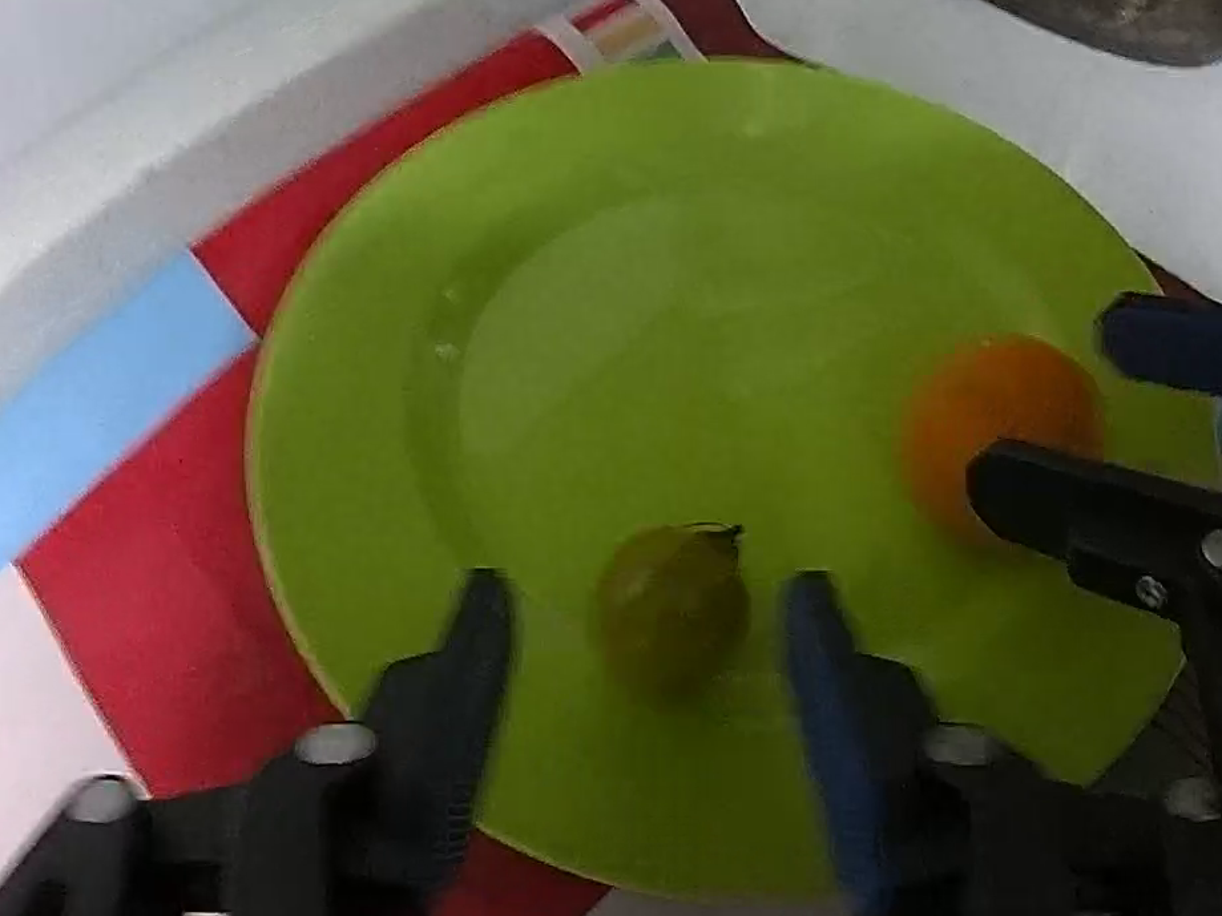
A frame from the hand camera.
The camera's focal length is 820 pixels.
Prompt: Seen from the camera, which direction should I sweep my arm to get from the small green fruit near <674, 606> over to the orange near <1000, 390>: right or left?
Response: right

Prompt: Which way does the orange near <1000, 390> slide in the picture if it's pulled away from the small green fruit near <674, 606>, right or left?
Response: right

